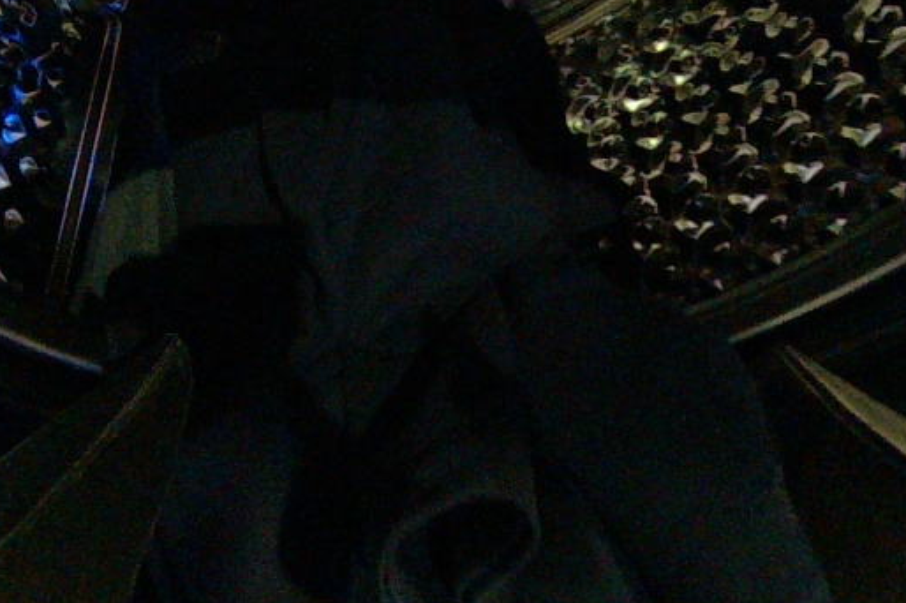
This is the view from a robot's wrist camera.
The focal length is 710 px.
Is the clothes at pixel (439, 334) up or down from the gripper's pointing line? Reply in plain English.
In gripper coordinates, the vertical direction toward the clothes at pixel (439, 334) is down.
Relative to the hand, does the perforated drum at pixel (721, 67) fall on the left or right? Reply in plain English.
To line up with the perforated drum at pixel (721, 67), the gripper must shift right.
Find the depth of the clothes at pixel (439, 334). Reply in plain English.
The distance between the lens and the clothes at pixel (439, 334) is 248 mm.
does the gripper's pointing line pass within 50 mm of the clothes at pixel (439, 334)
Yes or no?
no
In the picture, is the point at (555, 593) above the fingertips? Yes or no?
No.
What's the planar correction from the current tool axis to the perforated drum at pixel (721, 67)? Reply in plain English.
The in-plane displacement from the gripper axis to the perforated drum at pixel (721, 67) amounts to 184 mm right and 58 mm down.
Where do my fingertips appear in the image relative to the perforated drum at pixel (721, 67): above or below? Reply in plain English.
In the image, the fingertips are below the perforated drum at pixel (721, 67).
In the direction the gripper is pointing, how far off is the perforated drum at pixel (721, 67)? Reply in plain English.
The remaining forward travel before the fingers are even with the perforated drum at pixel (721, 67) is 341 mm.
